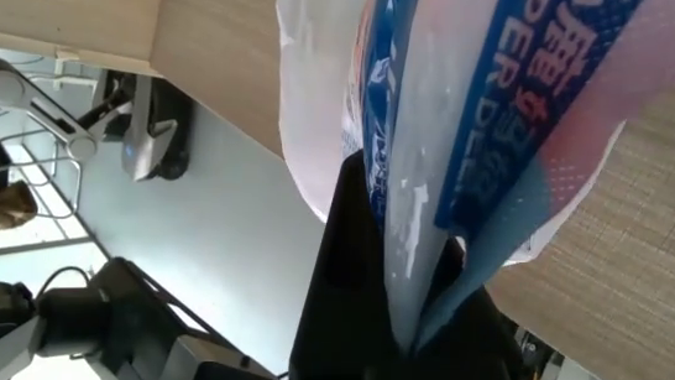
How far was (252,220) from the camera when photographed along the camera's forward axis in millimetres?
1590

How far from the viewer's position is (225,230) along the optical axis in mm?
1698

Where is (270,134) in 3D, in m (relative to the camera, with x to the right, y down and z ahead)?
(-0.063, -0.052, 0.380)

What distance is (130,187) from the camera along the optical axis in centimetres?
221.3

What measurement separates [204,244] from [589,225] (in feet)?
5.70

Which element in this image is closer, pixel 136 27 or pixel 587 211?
pixel 587 211

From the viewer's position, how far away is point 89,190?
2572 mm

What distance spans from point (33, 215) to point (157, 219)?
3.939 ft

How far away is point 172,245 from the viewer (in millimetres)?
1951

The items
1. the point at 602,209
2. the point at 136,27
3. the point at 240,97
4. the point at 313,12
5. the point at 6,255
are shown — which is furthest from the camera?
the point at 6,255

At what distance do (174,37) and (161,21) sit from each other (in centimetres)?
3.8

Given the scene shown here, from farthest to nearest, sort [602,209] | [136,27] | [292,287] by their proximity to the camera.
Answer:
1. [292,287]
2. [136,27]
3. [602,209]

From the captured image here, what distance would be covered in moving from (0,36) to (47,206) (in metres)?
2.81

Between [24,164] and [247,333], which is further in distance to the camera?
[24,164]

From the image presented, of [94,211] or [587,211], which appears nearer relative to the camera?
[587,211]

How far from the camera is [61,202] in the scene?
9.197 ft

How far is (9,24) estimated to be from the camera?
0.44m

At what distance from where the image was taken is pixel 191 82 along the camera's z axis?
0.46 metres

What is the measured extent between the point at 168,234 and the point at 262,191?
28.21 inches

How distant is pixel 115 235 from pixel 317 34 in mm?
2460

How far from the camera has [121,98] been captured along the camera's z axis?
167.3 centimetres

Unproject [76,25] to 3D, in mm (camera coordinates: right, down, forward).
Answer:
(-314, -198, 481)

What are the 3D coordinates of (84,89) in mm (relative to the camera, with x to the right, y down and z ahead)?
(-1418, -563, 2252)
